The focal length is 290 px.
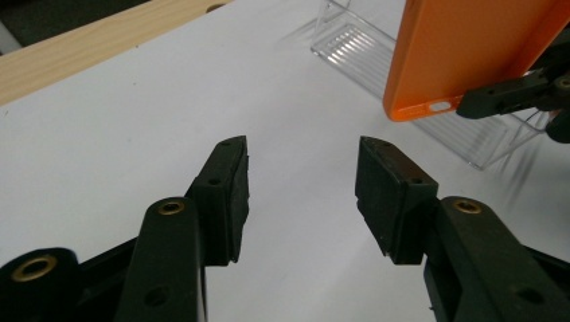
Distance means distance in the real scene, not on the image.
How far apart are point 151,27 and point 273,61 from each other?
0.584 feet

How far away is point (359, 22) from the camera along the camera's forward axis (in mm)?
314

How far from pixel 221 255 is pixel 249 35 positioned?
1.167 ft

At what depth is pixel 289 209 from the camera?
26.3 centimetres

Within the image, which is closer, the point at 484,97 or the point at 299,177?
the point at 484,97

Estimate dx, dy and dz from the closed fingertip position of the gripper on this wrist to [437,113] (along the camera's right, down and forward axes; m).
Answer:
(0.084, -0.031, 0.067)

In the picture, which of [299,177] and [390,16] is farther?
[390,16]

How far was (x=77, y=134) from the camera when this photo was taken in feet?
0.893

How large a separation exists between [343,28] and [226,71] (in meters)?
0.187

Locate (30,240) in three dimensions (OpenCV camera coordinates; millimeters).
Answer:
(-194, 61, 220)

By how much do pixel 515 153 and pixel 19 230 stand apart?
489 millimetres

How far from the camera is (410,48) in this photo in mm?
129

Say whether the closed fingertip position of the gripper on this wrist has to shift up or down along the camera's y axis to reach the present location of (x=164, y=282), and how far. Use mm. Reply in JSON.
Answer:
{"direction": "down", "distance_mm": 19}

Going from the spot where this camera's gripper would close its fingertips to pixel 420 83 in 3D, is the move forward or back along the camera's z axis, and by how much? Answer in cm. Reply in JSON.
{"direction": "forward", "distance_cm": 4.9}

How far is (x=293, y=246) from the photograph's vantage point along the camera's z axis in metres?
0.246

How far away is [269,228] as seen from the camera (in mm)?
251

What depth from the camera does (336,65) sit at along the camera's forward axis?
0.370m

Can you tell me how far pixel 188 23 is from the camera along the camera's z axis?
37.5 centimetres

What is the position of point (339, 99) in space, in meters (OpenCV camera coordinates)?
(0.064, -0.072, 0.342)

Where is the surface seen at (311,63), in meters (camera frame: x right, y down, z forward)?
(0.033, -0.123, 0.367)

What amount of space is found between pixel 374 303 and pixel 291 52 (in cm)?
29.6

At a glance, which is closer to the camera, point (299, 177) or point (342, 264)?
point (342, 264)

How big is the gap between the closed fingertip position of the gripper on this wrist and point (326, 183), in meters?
0.174

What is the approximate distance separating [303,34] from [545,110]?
0.298 metres

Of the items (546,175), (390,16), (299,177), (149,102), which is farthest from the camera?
(390,16)

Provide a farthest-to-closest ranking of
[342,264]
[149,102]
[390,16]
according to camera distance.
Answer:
[390,16] → [149,102] → [342,264]

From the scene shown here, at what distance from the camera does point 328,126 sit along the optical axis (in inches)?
12.54
